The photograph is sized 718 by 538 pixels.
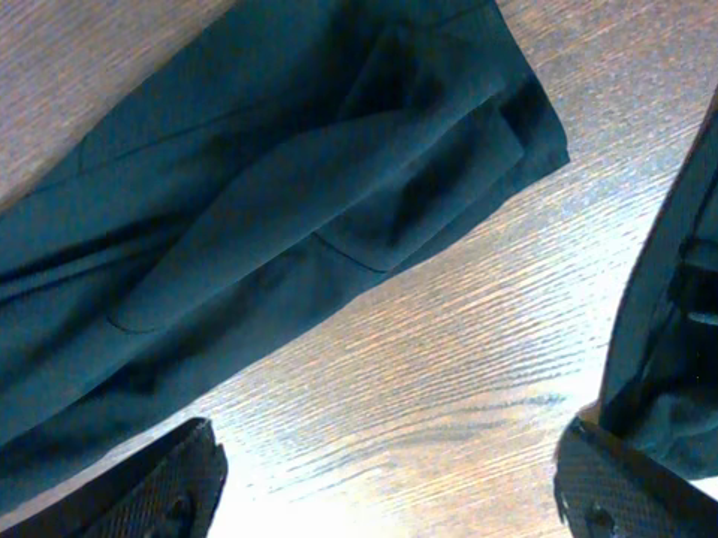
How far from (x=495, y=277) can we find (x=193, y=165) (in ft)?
0.494

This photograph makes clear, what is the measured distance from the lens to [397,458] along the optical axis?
261 millimetres

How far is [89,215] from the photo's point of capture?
0.809ft

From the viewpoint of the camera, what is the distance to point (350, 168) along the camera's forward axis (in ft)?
0.666

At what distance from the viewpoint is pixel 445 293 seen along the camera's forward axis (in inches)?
9.07

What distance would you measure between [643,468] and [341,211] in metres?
0.160

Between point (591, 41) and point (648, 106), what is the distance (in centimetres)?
3.6

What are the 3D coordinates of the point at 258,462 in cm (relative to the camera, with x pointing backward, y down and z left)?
(-27.6, 10.9, 5.6)

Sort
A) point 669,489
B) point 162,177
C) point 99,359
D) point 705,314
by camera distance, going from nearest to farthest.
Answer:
point 669,489 → point 705,314 → point 162,177 → point 99,359

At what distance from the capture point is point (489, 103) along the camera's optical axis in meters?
0.197

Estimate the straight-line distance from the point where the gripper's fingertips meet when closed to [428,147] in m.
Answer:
0.137

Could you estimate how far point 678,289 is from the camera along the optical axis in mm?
208

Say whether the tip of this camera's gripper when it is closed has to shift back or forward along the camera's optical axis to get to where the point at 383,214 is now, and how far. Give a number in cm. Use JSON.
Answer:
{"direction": "forward", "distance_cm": 12.6}

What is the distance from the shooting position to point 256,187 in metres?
0.218

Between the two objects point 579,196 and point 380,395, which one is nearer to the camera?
point 579,196

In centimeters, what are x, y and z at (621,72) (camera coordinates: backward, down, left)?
(-19.1, -8.1, -10.8)

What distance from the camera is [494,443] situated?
24.9 cm

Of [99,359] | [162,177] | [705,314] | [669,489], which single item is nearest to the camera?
[669,489]

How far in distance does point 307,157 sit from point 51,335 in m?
0.173

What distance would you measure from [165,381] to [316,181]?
0.467 feet

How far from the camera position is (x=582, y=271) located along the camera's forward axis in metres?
0.217

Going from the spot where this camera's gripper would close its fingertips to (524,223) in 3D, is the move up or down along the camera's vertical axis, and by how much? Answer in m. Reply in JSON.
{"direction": "up", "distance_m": 0.055}

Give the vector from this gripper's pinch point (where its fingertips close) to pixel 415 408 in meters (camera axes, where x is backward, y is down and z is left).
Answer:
(-0.156, 0.038, -0.024)

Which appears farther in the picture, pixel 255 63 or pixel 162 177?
pixel 162 177

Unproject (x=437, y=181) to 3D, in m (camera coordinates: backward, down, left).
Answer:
(-0.211, -0.038, -0.035)

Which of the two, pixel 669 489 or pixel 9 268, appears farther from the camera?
pixel 9 268

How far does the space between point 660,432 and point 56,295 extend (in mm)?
307
